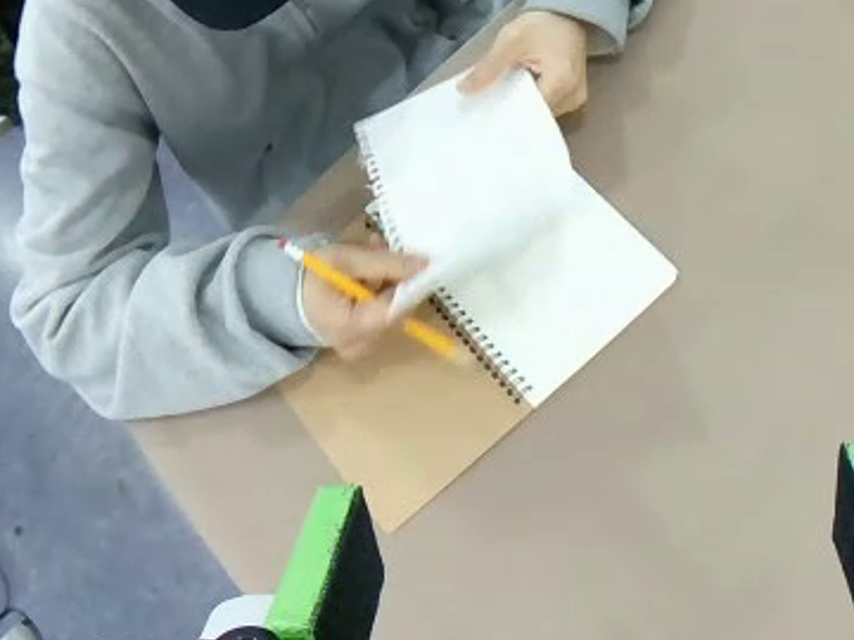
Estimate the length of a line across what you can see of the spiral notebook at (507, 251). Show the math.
Physical span: about 23.4 cm
Edges: (397, 104), (588, 358)
Span in pixels = sqrt((588 - 397)^2 + (358 - 104)^2) = 318 px
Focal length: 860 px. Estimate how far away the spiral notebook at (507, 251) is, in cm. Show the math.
Distance from the camera = focal length * physical span / span in pixels = 860 * 23.4 / 318 = 63.3 cm
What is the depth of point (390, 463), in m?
0.602
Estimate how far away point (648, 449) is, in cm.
57.5
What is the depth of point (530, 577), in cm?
55.9
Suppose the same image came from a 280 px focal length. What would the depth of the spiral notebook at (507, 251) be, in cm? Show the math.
Distance from the camera = focal length * physical span / span in pixels = 280 * 23.4 / 318 = 20.6 cm
